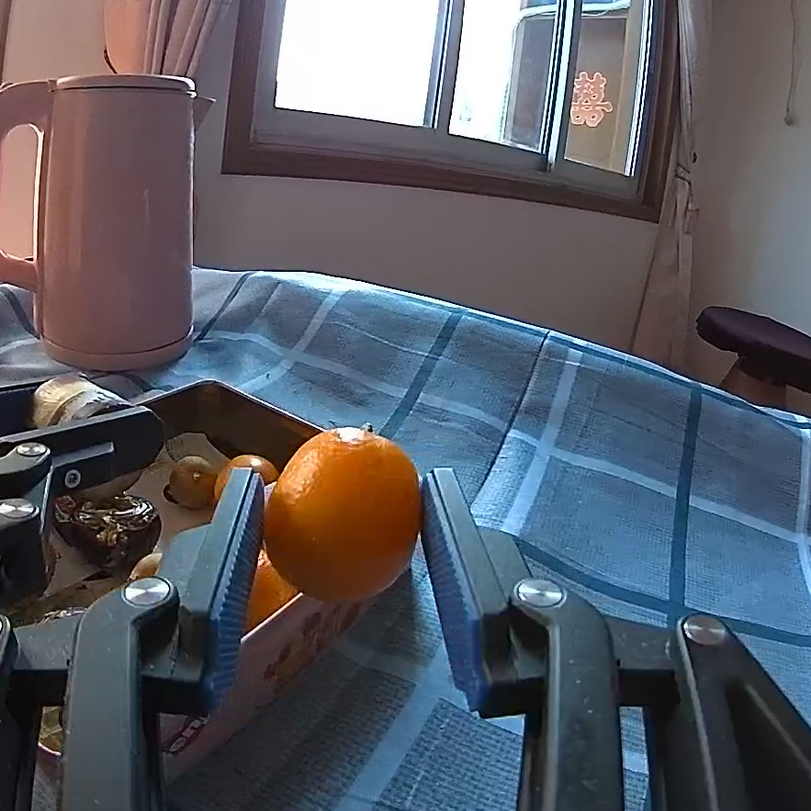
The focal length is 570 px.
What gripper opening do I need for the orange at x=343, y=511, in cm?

My estimate is 3.2 centimetres.

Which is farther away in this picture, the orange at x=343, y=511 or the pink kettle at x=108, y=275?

The pink kettle is more distant.

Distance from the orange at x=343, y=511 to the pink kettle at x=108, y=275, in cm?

Around 35.5 centimetres.

